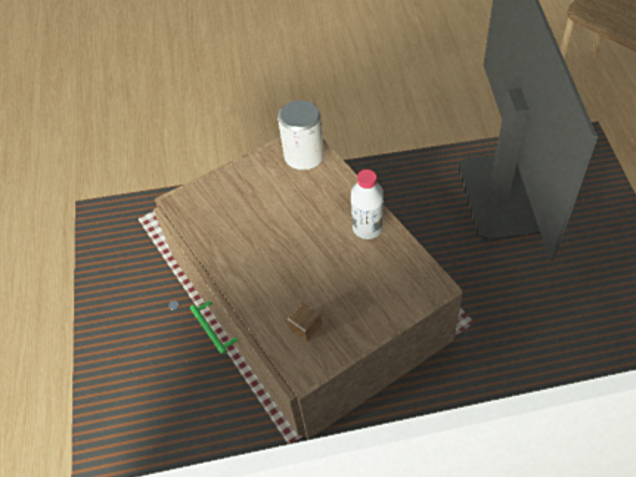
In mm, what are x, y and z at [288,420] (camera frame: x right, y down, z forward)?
(-49, 307, 1258)

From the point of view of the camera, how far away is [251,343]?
1194 millimetres

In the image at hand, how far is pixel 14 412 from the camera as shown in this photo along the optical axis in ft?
7.62

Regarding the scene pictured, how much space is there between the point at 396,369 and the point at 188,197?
1.580 feet

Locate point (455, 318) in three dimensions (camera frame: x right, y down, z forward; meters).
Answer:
(0.239, 0.139, 1.269)

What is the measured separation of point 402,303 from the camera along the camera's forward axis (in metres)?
1.21

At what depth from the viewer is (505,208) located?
4.927 feet

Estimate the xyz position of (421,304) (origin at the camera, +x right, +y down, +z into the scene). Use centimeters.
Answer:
(17.0, 10.9, 120.1)

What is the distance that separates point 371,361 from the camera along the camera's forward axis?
3.871 ft

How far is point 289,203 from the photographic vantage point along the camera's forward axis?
4.405 ft

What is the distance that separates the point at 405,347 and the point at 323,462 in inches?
20.45

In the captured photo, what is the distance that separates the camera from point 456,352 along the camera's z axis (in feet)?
4.37

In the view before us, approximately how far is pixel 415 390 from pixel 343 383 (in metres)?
0.18

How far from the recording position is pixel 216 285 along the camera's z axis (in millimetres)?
1264

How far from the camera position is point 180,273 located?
1.48 m

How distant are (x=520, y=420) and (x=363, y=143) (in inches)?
86.46
